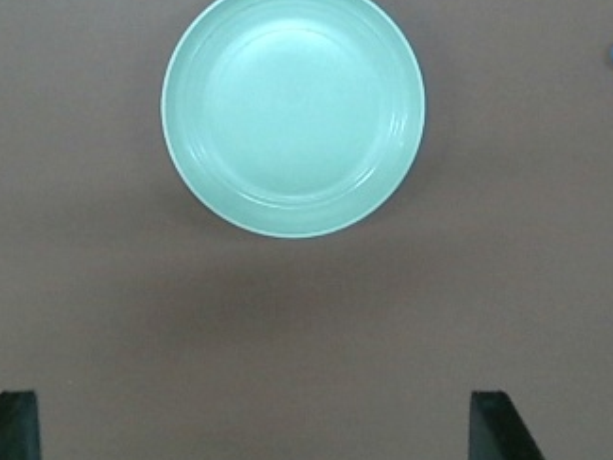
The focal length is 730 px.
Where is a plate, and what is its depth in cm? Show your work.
Position in the image: (293, 95)
Opposite edges: (161, 106), (423, 106)
Span in pixels = 423 - 161 = 262 px
Physical span ≈ 19.7 cm
Depth = focal length × physical span / span in pixels = 730 × 19.7 / 262 = 54.9 cm
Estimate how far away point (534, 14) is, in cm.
57.2
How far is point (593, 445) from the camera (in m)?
0.63
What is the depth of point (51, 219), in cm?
57.6
